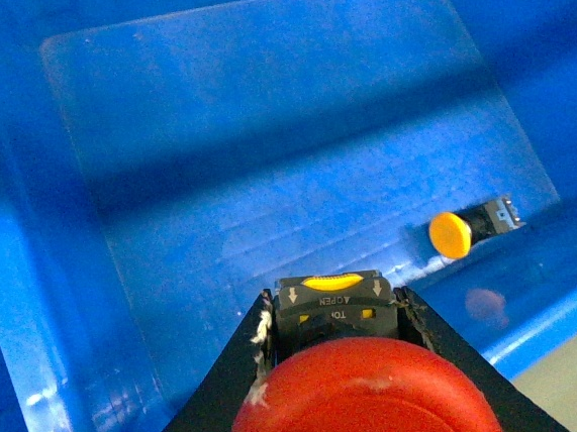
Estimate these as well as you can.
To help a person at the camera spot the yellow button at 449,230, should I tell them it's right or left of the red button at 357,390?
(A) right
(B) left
A
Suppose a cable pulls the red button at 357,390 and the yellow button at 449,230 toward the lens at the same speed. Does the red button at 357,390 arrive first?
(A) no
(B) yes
B
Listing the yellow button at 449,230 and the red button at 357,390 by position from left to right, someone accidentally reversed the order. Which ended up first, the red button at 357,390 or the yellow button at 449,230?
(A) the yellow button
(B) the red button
A
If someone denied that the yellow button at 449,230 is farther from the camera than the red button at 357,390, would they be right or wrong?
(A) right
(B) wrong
B
